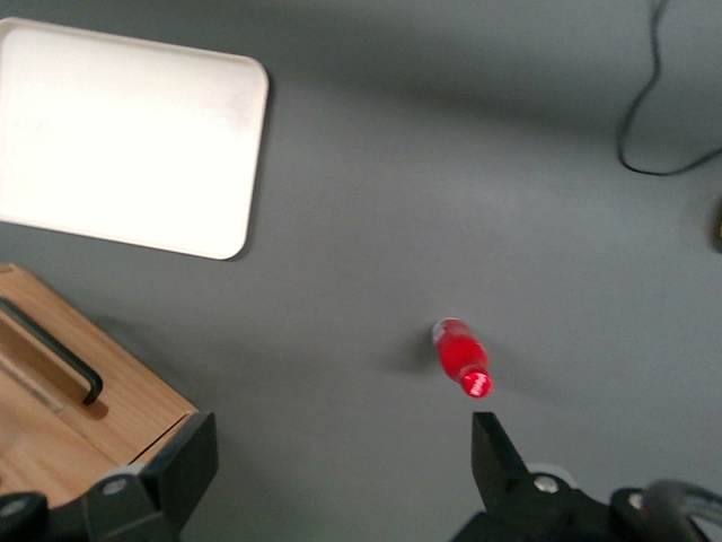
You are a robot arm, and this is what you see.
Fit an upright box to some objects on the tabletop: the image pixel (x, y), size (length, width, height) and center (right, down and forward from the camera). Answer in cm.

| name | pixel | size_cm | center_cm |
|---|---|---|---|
| red bottle | [463, 358] | [4.5, 4.0, 18.9] | [11.2, 9.0, 50.6] |

